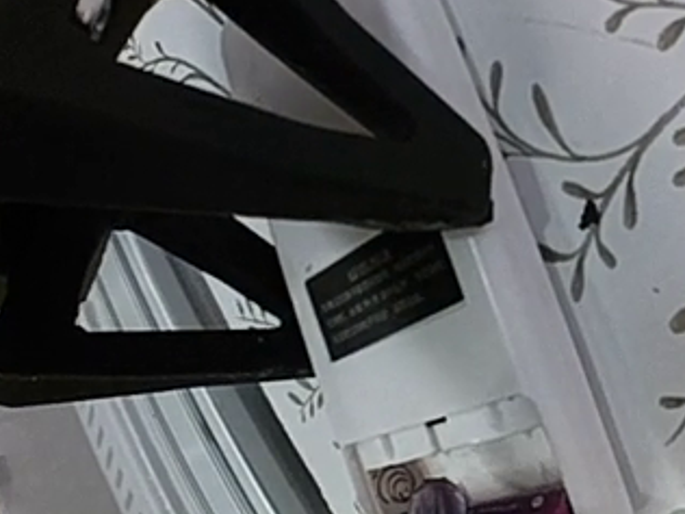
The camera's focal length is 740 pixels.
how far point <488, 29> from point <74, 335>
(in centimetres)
9.8 centimeters or so.
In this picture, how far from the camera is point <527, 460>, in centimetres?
11.6 centimeters from the camera.
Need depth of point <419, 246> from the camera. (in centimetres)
12.5 centimeters or so.
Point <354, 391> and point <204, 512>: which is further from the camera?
Point <204, 512> is farther.
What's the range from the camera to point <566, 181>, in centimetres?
Roughly 11.9 centimeters.
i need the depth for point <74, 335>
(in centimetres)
The camera is 13.9 centimeters from point <74, 335>.
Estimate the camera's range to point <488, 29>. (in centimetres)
Around 12.7 centimeters.
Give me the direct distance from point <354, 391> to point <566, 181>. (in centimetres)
Roughly 5.6 centimeters.
